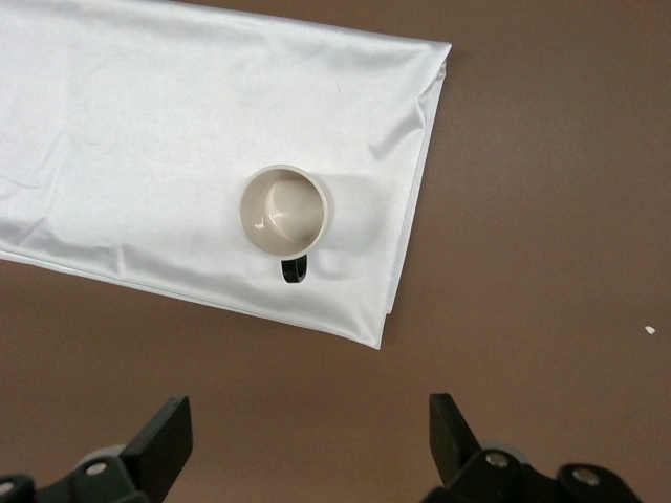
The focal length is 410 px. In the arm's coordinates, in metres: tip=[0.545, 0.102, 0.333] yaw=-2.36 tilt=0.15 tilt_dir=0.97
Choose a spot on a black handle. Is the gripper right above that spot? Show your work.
Black handle: pixel (295, 269)
Spot straight below the gripper: (366, 263)
Offset right in the picture ≈ -0.076 m
Offset up in the picture ≈ 0.000 m
Picture right, in the arm's axes = (cos(yaw), sin(yaw)) = (cos(-2.36), sin(-2.36)) = (-0.710, -0.704)
Picture up, in the arm's axes = (-sin(yaw), cos(yaw)) = (0.704, -0.710)
Move = offset right · picture right + offset up · picture up = -0.076 · (-0.710, -0.704) + 0.000 · (0.704, -0.710) = (0.054, 0.054) m
New position = tip + move = (0.545, 0.102) + (0.054, 0.054) = (0.599, 0.156) m
Length of the move = √(0.054² + 0.054²) = 0.076 m
Lined up (within 0.02 m)? 0.076 ≥ 0.02, so no
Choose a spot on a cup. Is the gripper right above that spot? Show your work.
Cup: pixel (283, 203)
Spot straight below the gripper: (366, 263)
Offset right in the picture ≈ -0.100 m
Offset up in the picture ≈ 0.071 m
Picture right, in the arm's axes = (cos(yaw), sin(yaw)) = (cos(-2.36), sin(-2.36)) = (-0.710, -0.704)
Picture up, in the arm's axes = (-sin(yaw), cos(yaw)) = (0.704, -0.710)
Move = offset right · picture right + offset up · picture up = -0.100 · (-0.710, -0.704) + 0.071 · (0.704, -0.710) = (0.121, 0.020) m
New position = tip + move = (0.545, 0.102) + (0.121, 0.020) = (0.666, 0.122) m
Length of the move = √(0.121² + 0.020²) = 0.123 m
Lined up (within 0.02 m)? 0.123 ≥ 0.02, so no
